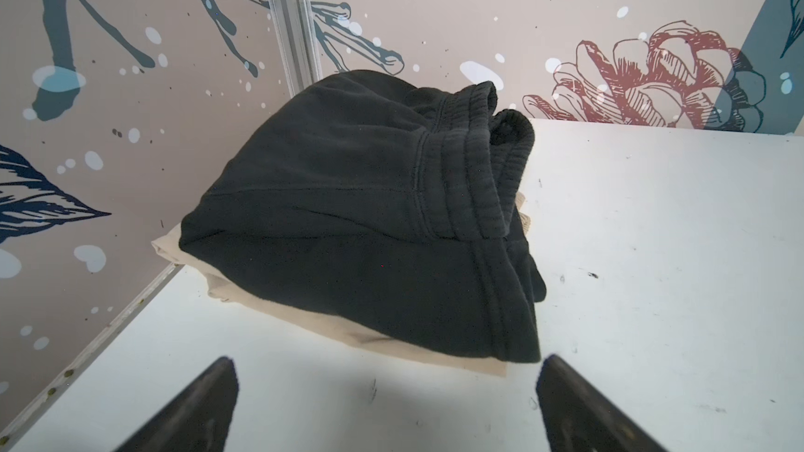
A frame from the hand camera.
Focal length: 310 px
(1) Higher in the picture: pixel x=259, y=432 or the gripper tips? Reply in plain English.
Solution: In the picture, the gripper tips appear higher than pixel x=259, y=432.
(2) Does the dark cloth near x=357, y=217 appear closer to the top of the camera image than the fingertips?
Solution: Yes.
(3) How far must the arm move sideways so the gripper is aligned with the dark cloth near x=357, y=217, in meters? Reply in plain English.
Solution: The lateral offset of the dark cloth near x=357, y=217 from the gripper fingertips is 0.015 m left.
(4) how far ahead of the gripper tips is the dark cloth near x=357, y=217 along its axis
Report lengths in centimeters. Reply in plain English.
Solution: The approach depth from the fingertips to the dark cloth near x=357, y=217 is about 10.2 cm.
